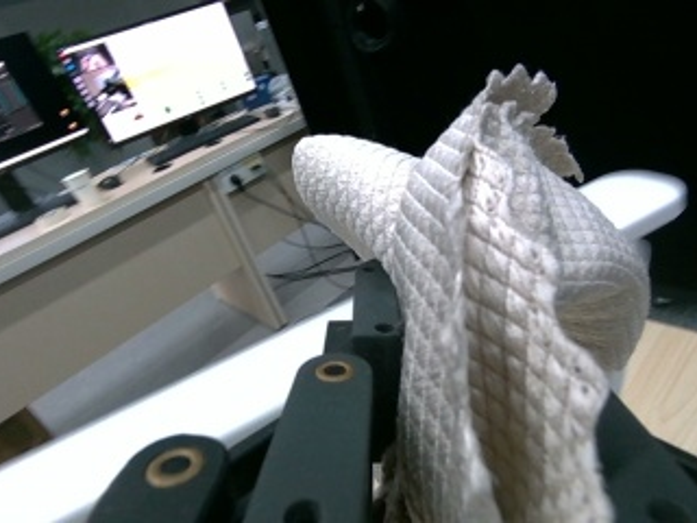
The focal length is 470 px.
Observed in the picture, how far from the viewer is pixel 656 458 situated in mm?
56

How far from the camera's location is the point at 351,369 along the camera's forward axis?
0.075 meters

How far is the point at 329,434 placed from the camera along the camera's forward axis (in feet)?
0.206

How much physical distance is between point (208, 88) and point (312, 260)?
0.917 m

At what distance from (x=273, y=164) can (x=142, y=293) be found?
636mm

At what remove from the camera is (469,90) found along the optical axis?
1256mm

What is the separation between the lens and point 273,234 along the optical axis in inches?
73.25

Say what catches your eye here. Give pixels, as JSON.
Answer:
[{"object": "cloth", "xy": [506, 295]}]

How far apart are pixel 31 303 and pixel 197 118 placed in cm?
99.1

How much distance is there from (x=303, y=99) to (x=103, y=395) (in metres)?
1.478

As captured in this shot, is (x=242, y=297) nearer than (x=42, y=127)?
No

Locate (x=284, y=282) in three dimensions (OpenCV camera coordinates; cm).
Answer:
(-30.6, 10.0, 230.6)

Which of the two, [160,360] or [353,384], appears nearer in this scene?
[353,384]

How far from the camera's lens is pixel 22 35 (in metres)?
1.589

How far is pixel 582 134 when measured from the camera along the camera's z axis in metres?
1.121

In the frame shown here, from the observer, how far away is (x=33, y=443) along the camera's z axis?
176.8 cm

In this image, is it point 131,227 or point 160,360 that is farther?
point 160,360

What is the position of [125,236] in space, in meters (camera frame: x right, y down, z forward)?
(-0.694, -0.078, 1.518)
